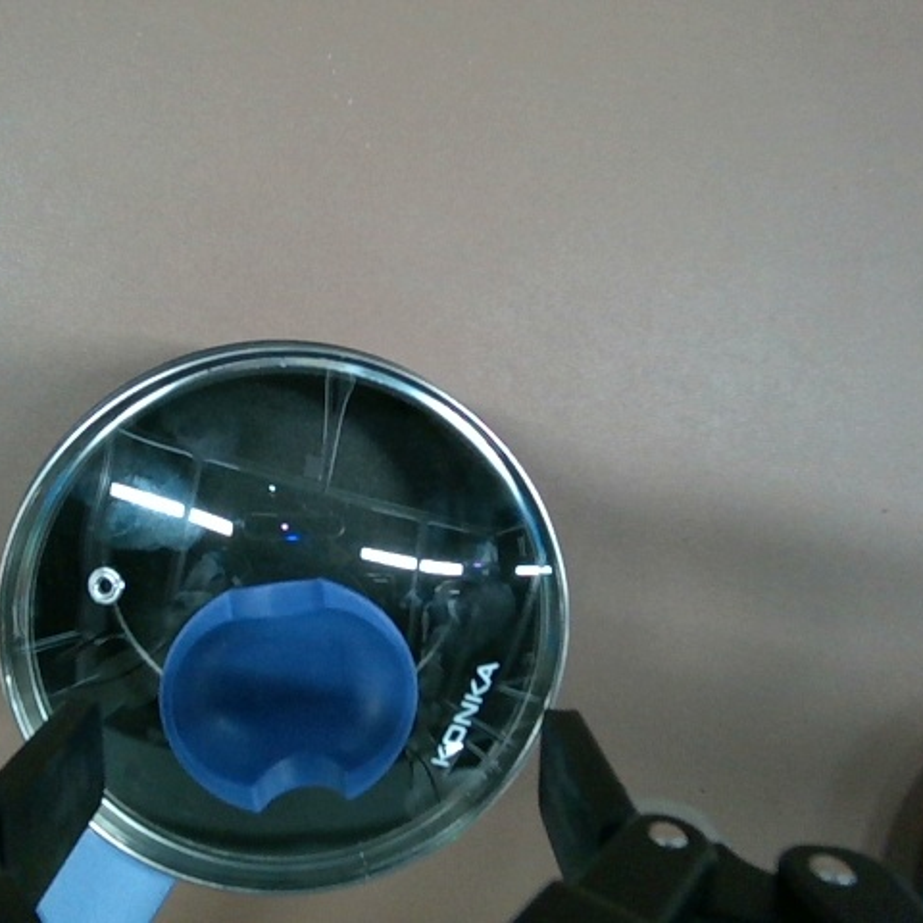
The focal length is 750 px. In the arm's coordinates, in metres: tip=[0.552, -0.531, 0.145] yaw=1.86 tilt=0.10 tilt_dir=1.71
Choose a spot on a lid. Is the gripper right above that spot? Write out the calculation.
Lid: at (279, 556)
Going straight down, the gripper lands at: (320, 716)
Gap right in the picture ≈ -0.012 m
Gap up in the picture ≈ 0.024 m
Picture right, in the arm's axes = (cos(yaw), sin(yaw)) = (cos(1.86), sin(1.86)) = (-0.285, 0.958)
Picture up, in the arm's axes = (-sin(yaw), cos(yaw)) = (-0.958, -0.285)
Move = gap right × picture right + gap up × picture up = -0.012 × (-0.285, 0.958) + 0.024 × (-0.958, -0.285) = (-0.020, -0.018) m
Target = tip + move = (0.552, -0.531) + (-0.020, -0.018) = (0.532, -0.549) m
Length of the move = √((-0.020)² + (-0.018)²) = 0.027 m
Lined up (within 0.02 m)? 0.027 ≥ 0.02, so no
